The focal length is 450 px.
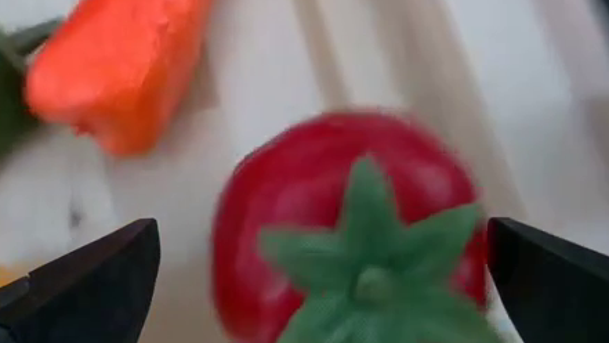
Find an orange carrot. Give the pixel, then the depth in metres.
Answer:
[133,35], 0.116 metres

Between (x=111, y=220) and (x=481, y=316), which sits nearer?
(x=481, y=316)

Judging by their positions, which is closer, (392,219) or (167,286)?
(392,219)

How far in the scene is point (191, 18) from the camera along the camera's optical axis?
128 mm

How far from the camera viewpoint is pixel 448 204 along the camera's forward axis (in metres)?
0.090

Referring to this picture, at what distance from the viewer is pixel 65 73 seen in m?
0.112

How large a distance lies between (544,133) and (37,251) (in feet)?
0.562

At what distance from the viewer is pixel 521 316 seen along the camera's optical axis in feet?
0.318

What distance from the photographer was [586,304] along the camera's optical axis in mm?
79

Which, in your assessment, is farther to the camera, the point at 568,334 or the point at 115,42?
the point at 115,42

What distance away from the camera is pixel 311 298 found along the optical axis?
8.3 cm

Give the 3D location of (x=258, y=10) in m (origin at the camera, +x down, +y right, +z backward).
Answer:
(-0.057, -0.016, -0.157)

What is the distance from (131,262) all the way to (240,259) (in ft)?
0.074

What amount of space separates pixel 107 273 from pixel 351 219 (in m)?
0.046

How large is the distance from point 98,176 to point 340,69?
3.49 inches

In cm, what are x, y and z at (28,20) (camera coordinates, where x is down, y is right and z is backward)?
(-5.4, -9.8, -15.2)

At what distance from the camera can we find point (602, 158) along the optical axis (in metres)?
0.154

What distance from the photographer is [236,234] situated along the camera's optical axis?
0.092m
